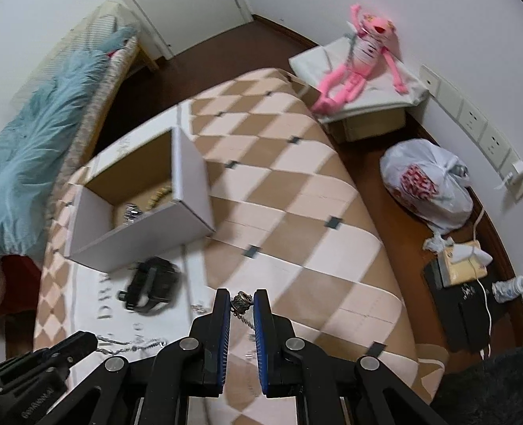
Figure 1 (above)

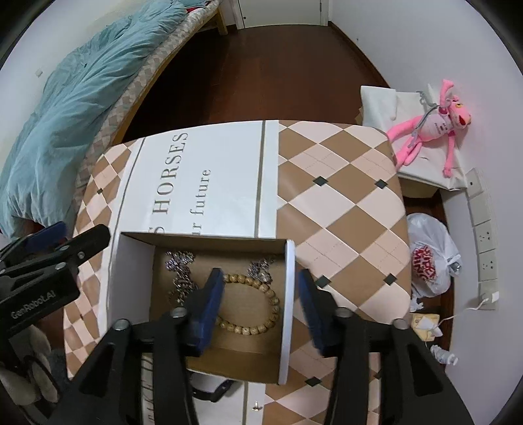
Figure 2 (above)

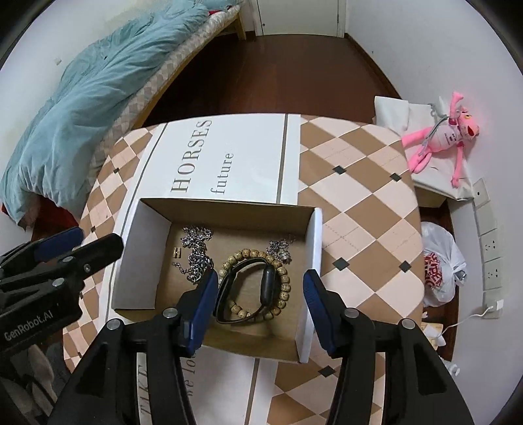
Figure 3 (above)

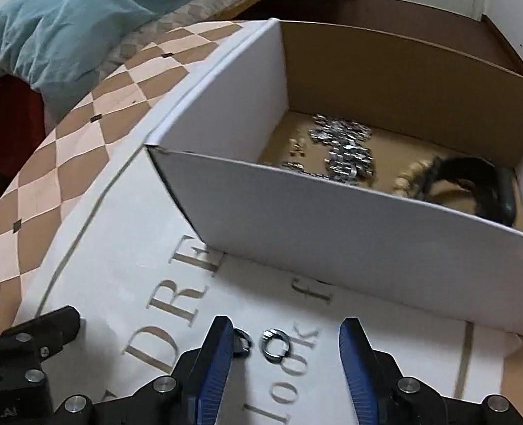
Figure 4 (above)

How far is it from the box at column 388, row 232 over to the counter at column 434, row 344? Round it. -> Roughly 7 cm in a straight line.
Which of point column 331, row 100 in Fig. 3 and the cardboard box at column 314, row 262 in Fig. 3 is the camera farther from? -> That would be point column 331, row 100 in Fig. 3.
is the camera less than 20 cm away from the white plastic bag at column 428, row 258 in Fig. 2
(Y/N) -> N
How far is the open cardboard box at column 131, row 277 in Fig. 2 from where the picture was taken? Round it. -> That's 19 cm.
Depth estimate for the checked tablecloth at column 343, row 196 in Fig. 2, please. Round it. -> Around 23 cm.
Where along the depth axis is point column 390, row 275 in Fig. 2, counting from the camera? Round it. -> Looks like 19 cm.
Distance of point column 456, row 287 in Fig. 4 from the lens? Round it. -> Somewhere near 10 cm.
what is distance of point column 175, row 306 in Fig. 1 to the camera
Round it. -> The depth is 23 cm.
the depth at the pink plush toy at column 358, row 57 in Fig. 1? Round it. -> The depth is 63 cm.
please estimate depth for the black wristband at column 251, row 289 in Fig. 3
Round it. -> I'd say 20 cm.
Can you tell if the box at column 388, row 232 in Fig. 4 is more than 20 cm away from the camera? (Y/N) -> N
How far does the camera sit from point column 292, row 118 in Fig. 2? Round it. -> 84 cm, roughly.
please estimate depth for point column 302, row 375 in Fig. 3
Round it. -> I'd say 17 cm.
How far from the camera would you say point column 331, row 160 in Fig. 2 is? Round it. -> Somewhere near 25 cm.
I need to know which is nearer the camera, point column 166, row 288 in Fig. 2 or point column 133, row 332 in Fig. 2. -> The nearer one is point column 133, row 332 in Fig. 2.
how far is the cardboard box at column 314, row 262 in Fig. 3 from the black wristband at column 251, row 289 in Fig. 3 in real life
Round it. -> Just about 9 cm.
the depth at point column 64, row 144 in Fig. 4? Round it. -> It's about 24 cm away.
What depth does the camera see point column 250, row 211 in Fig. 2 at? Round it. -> 24 cm, roughly.
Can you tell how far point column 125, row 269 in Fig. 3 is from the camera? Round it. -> Point column 125, row 269 in Fig. 3 sits about 17 cm away.
